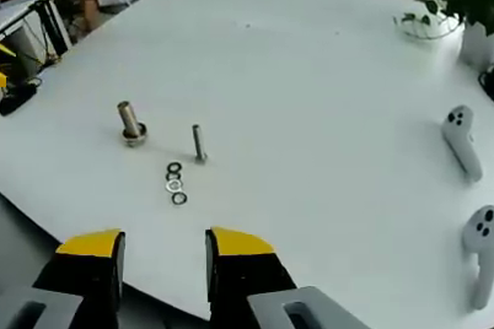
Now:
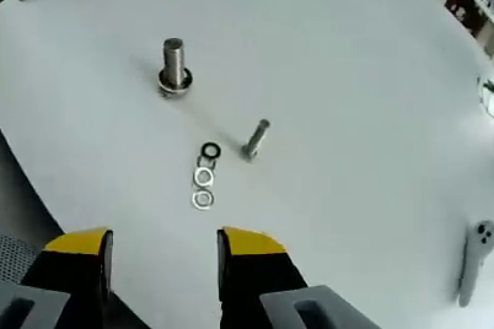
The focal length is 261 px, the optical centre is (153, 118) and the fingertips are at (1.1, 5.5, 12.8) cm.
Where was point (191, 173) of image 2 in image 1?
[164, 186]
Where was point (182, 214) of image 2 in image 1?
[165, 213]
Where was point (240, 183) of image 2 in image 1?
[203, 182]
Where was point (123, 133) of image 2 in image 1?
[107, 178]
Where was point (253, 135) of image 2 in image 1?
[195, 141]
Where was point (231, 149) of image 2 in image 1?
[189, 161]
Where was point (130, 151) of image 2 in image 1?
[116, 187]
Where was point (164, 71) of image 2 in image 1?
[125, 130]
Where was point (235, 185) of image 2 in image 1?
[200, 185]
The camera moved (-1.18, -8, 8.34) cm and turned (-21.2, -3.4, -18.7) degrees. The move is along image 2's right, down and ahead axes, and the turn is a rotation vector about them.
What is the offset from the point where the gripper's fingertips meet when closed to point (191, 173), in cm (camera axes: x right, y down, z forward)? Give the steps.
Match in image 1: (164, 186)
Lens distortion: small
Without the rotation = (164, 186) rotated by (21.2, 3.4, 18.7) degrees = (173, 92)
Disparity in y = 92 - 173 = -81 px
Pixels from centre = 92 - 118 = -26 px
Depth = (focal length × move down - pixels from centre × move ahead) / disparity = (261 × (-8) - (-26) × 8.34) / (-81) = (-2088 - (-216.84)) / (-81) = -1871.16 / (-81) = 23.1 cm
Right of the camera ≈ 3.5 cm
Down from the camera ≈ 5.0 cm
Offset = (right, down, depth) - fingertips = (3.5, 5.0, 23.1) - (1.1, 5.5, 12.8) = (2.4, -0.5, 10.3) cm
Between the fingers? no
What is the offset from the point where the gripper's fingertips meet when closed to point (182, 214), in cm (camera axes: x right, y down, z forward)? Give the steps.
Match in image 1: (165, 213)
Lens distortion: small
Without the rotation = (165, 213) rotated by (21.2, 3.4, 18.7) degrees = (165, 116)
Disparity in y = 116 - 214 = -98 px
Pixels from centre = 116 - 118 = -2 px
Depth = (focal length × move down - pixels from centre × move ahead) / disparity = (261 × (-8) - (-2) × 8.34) / (-98) = (-2088 - (-16.68)) / (-98) = -2071.32 / (-98) = 21.1 cm
Right of the camera ≈ 2.5 cm
Down from the camera ≈ 8.2 cm
Offset = (right, down, depth) - fingertips = (2.5, 8.2, 21.1) - (1.1, 5.5, 12.8) = (1.4, 2.7, 8.3) cm
Between the fingers? no
